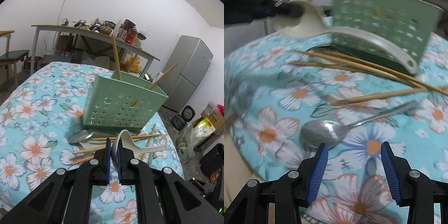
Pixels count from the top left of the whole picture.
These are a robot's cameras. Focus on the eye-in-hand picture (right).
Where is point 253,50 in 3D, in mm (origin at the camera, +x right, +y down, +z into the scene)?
(-211, -150, 297)

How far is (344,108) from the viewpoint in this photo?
0.18 m

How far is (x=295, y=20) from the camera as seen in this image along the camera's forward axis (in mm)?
147

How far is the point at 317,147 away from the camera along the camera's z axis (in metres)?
0.14

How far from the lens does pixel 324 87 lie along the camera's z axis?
0.20m

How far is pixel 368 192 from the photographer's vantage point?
0.12 m

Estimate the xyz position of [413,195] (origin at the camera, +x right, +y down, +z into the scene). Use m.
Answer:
(0.039, 0.044, 0.059)

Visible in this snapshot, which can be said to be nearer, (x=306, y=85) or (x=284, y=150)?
(x=284, y=150)

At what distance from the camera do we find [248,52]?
292mm

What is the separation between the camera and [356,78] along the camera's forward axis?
218mm

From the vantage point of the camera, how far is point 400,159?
3.41 inches

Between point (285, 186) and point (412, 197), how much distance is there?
0.220 ft

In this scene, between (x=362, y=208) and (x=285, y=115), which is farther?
(x=285, y=115)

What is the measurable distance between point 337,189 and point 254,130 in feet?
0.38

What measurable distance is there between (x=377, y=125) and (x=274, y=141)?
117 millimetres

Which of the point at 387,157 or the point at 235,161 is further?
the point at 235,161

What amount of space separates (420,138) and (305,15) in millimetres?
203
